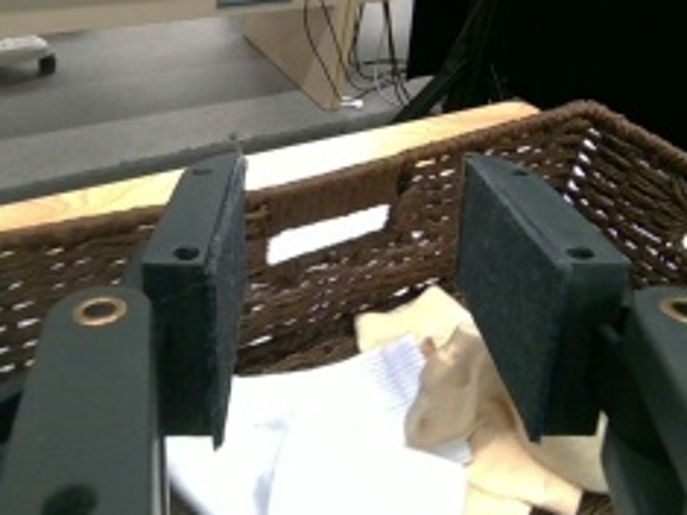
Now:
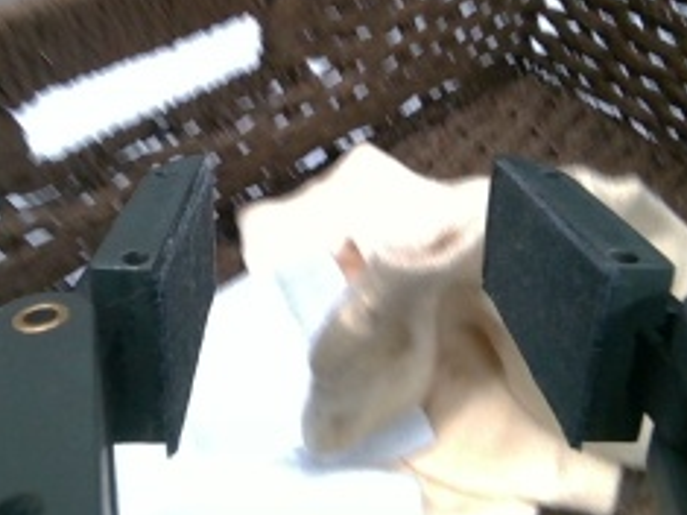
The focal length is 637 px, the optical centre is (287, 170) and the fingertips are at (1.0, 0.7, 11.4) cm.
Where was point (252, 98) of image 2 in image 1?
[379, 249]
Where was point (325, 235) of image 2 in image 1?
[412, 335]
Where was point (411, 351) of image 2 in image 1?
[469, 386]
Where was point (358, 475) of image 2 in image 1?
[431, 457]
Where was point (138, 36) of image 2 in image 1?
[334, 208]
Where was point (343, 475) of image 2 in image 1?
[423, 455]
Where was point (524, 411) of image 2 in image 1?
[526, 450]
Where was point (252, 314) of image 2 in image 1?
[364, 376]
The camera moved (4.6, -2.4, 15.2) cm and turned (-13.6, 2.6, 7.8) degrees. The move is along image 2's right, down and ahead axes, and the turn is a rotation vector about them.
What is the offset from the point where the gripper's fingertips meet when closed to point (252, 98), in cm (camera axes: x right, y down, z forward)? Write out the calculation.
Match in image 1: (379, 249)
Lens distortion: small
Without the rotation = (379, 249) rotated by (13.6, -2.6, -7.8) degrees = (349, 86)
Disparity in x = 349 − 252 = 97 px
Pixels from centre = 349 − 287 = 62 px
Depth = (focal length × move right − pixels from centre × move ahead) ÷ disparity = (637 × 4.6 − 62 × 15.2) ÷ 97 = (2930.2 − 942.4) ÷ 97 = 1987.8 ÷ 97 = 20.5 cm
Right of the camera = (x − centre x) × depth ÷ focal length = (252 − 287) × 20.5 ÷ 637 = -1.1 cm
Down from the camera = (y − centre y) × depth ÷ focal length = (98 − 170) × 20.5 ÷ 637 = -2.3 cm
From the fingertips = (right, down, depth) − fingertips = (-1.1, -2.3, 20.5) − (1.0, 0.7, 11.4) = (-2.1, -3.0, 9.1) cm
Would the fingertips close on that exact spot? no
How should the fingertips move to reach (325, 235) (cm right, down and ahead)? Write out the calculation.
Match in image 1: (412, 335)
Lens distortion: small
Without the rotation = (412, 335) rotated by (13.6, -2.6, -7.8) degrees = (389, 164)
Disparity in y = 164 − 235 = -71 px
Pixels from centre = 164 − 170 = -6 px
Depth = (focal length × move down − pixels from centre × move ahead) ÷ disparity = (637 × (-2.4) − (-6) × 15.2) ÷ (-71) = (-1528.8 − (-91.2)) ÷ (-71) = -1437.6 ÷ (-71) = 20.2 cm
Right of the camera = (x − centre x) × depth ÷ focal length = (325 − 287) × 20.2 ÷ 637 = 1.2 cm
Down from the camera = (y − centre y) × depth ÷ focal length = (235 − 170) × 20.2 ÷ 637 = 2.1 cm
From the fingertips = (right, down, depth) − fingertips = (1.2, 2.1, 20.2) − (1.0, 0.7, 11.4) = (0.2, 1.4, 8.8) cm
Would the fingertips close on that exact spot? no
